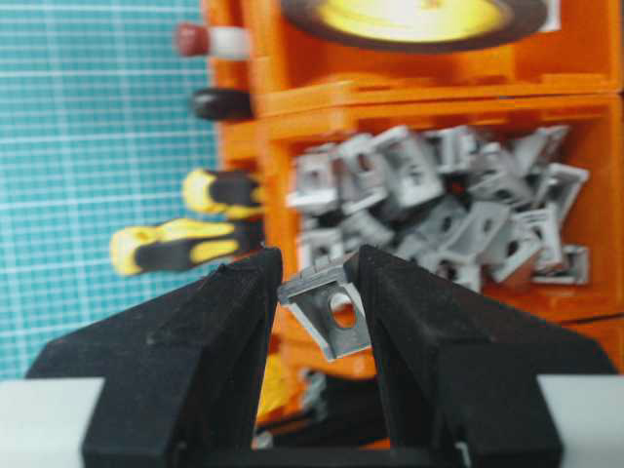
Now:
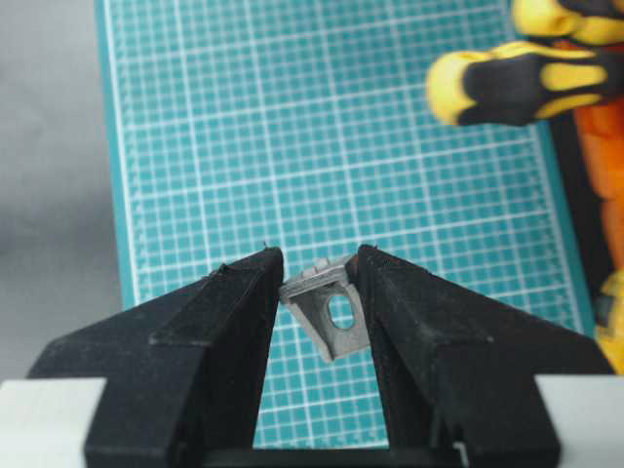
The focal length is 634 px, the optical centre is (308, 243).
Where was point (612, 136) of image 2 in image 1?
hidden
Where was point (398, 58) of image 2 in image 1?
[125, 107]
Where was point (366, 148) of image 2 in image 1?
[91, 186]
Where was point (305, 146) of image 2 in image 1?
[35, 181]
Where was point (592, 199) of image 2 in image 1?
hidden
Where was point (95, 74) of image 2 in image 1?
out of view
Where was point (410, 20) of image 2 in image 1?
[140, 72]
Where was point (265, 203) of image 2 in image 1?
out of view
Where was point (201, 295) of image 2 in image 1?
on the gripper
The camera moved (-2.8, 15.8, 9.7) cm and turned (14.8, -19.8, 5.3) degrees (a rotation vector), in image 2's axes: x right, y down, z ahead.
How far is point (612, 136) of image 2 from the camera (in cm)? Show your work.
In image 1: hidden, so can't triangulate
Depth ~ 26.8 cm
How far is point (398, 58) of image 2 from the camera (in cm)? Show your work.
In image 1: (125, 107)
Lens distortion: small
Without the rotation = (125, 107) rotated by (-14.8, 19.8, -5.3) degrees = (348, 283)
Disparity in y = 283 - 58 = 225 px
Pixels from centre = 283 - 243 = 40 px
Depth = (focal length * move down - pixels from centre * move ahead) / disparity = (634 * 15.8 - 40 * 9.7) / 225 = (10017.2 - 388) / 225 = 9629.2 / 225 = 42.8 cm
